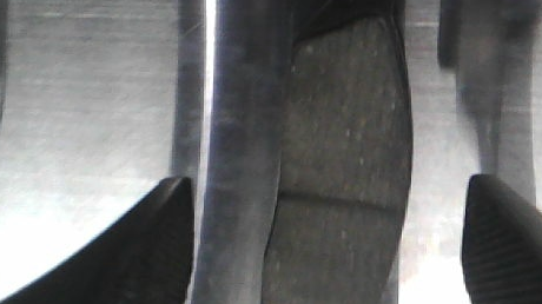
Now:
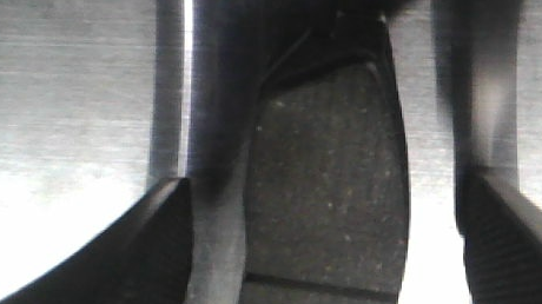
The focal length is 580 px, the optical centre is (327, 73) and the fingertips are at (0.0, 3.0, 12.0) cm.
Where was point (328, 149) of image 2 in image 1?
[346, 86]
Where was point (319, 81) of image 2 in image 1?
[340, 31]
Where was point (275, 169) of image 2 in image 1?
[305, 103]
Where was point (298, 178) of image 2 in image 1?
[323, 111]
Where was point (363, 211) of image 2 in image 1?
[374, 138]
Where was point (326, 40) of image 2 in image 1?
[346, 4]
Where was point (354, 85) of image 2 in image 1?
[367, 33]
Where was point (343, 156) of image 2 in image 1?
[358, 92]
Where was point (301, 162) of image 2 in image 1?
[325, 97]
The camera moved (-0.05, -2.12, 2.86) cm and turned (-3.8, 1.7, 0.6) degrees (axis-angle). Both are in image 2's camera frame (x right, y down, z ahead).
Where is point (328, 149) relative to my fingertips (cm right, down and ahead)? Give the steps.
Match in image 1: (346, 86)
Lens distortion: small
With the camera's turn undone = (346, 86) rotated by (3.8, -1.7, -0.6) degrees = (329, 47)
Shift in y = 47 - 149 = -102 px
Pixels from centre = 47 - 73 = -26 px
Depth = (focal length * move down - pixels from centre * move ahead) / shift = (580 * (-2.12) - (-26) * 2.86) / (-102) = (-1229.6 - (-74.36)) / (-102) = -1155.24 / (-102) = 11.3 cm
Right of the camera = (x - centre x) * depth / focal length = (328 - 327) * 11.3 / 580 = 0.0 cm
Down from the camera = (y - centre y) * depth / focal length = (149 - 73) * 11.3 / 580 = 1.5 cm
From the fingertips = (right, down, depth) - fingertips = (0.0, 1.5, 11.3) - (0.0, 3.0, 12.0) = (0.0, -1.5, -0.7) cm
Between the fingers? maybe
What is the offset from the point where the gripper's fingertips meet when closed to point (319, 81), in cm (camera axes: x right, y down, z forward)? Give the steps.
Match in image 1: (340, 31)
Lens distortion: small
With the camera's turn undone = (340, 31) rotated by (3.8, -1.7, -0.6) degrees = (322, -8)
Shift in y = -8 - 81 = -89 px
Pixels from centre = -8 - 73 = -81 px
Depth = (focal length * move down - pixels from centre * move ahead) / shift = (580 * (-2.12) - (-81) * 2.86) / (-89) = (-1229.6 - (-231.66)) / (-89) = -997.94 / (-89) = 11.2 cm
Right of the camera = (x - centre x) * depth / focal length = (319 - 327) * 11.2 / 580 = -0.2 cm
Down from the camera = (y - centre y) * depth / focal length = (81 - 73) * 11.2 / 580 = 0.2 cm
From the fingertips = (right, down, depth) - fingertips = (-0.2, 0.2, 11.2) - (0.0, 3.0, 12.0) = (-0.2, -2.8, -0.8) cm
Between the fingers? no
